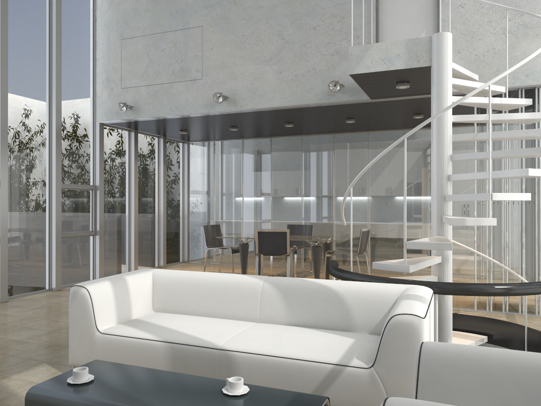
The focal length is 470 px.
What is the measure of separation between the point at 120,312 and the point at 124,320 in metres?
0.08

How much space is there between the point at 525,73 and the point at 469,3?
3.62 ft

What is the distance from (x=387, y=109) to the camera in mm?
6846

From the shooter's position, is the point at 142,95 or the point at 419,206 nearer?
the point at 142,95

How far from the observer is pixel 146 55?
7.54 metres

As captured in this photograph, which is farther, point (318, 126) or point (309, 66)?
point (318, 126)

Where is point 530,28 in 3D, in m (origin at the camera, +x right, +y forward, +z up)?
(3.04, 5.48, 2.04)

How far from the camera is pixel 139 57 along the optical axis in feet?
24.9

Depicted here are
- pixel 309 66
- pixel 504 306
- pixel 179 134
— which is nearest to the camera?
pixel 504 306

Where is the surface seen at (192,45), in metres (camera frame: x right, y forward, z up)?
(-1.20, 7.22, 2.42)

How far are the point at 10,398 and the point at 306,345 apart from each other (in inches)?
80.0

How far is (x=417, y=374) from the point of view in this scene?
2.01 m

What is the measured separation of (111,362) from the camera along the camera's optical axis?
8.93ft

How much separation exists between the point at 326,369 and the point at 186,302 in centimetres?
158

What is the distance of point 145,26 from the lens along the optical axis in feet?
24.8

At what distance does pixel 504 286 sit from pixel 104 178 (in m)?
6.65

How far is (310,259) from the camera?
8.66 meters

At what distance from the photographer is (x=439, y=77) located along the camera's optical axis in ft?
15.2

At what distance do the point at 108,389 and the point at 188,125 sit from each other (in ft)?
21.0

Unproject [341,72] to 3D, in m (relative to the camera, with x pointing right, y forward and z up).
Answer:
(0.95, 6.33, 1.76)

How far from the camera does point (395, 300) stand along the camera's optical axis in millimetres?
3360

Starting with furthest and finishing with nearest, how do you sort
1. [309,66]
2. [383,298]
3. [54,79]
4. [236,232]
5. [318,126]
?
1. [236,232]
2. [318,126]
3. [54,79]
4. [309,66]
5. [383,298]

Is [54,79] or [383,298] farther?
[54,79]
